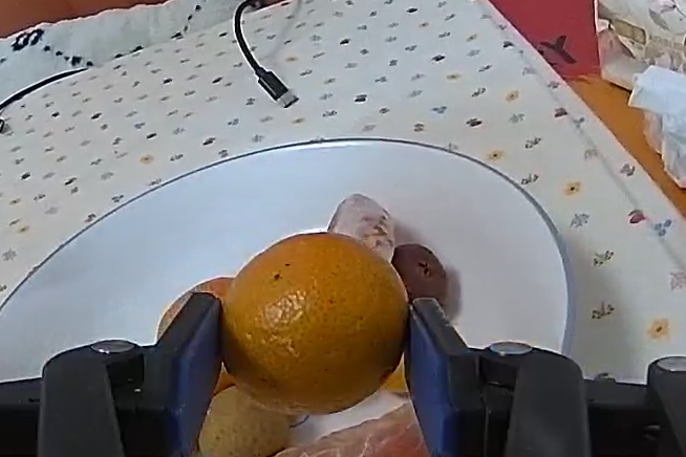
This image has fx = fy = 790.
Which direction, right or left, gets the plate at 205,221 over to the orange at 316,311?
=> Right.
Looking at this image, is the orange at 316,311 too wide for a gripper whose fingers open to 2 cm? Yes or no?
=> Yes.
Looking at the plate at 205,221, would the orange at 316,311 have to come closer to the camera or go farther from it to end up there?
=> Farther.
